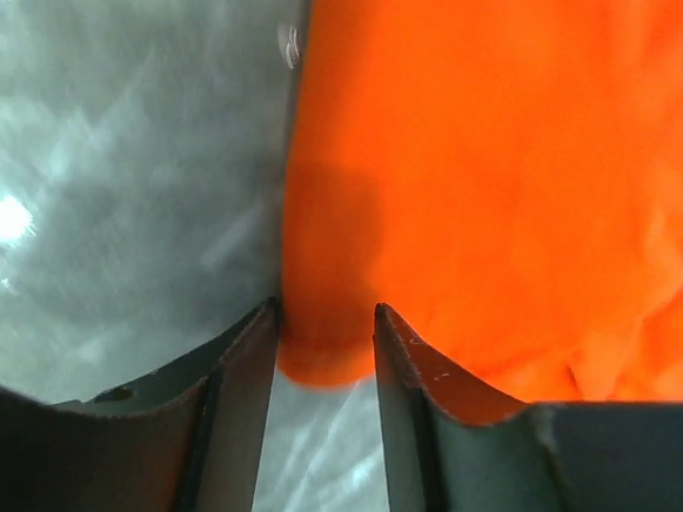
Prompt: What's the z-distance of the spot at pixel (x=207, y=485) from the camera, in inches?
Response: 3.0 in.

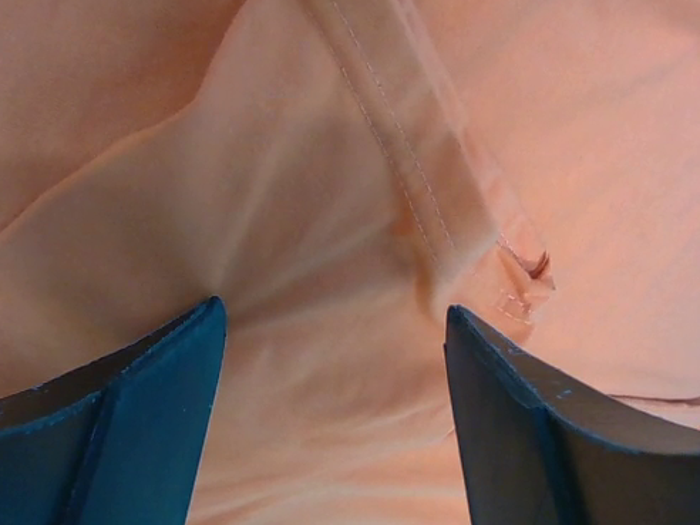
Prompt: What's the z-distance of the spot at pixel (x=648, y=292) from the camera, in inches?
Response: 10.5 in.

